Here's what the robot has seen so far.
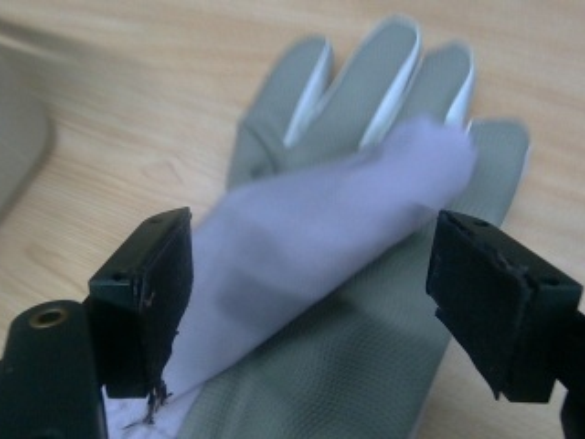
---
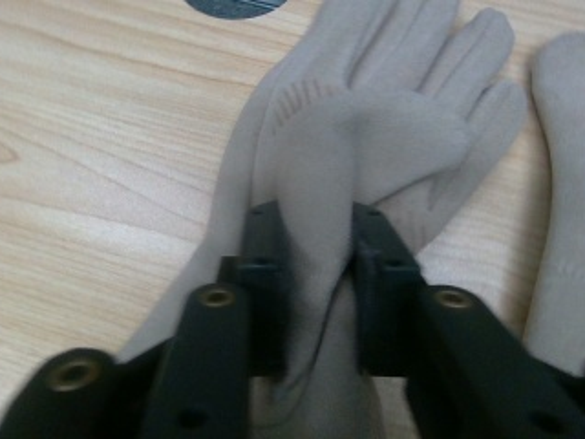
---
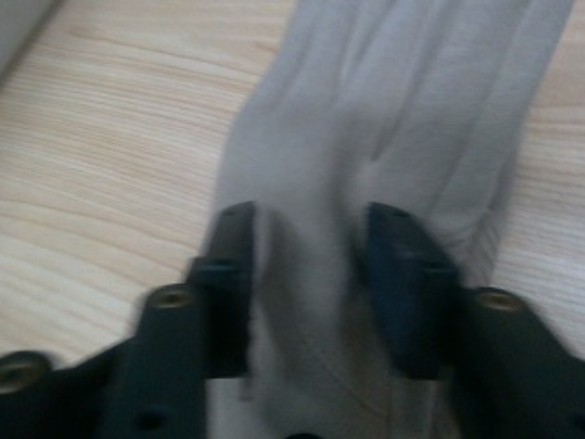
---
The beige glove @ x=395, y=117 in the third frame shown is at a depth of 136 mm.
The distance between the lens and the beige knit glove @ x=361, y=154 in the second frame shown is 107 mm.
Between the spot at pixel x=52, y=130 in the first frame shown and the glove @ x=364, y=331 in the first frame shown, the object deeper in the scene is the spot at pixel x=52, y=130 in the first frame shown.
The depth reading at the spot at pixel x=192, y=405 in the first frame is 113 mm.
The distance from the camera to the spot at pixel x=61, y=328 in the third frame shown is 143 mm.
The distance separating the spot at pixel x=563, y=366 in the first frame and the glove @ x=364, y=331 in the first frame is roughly 62 mm.
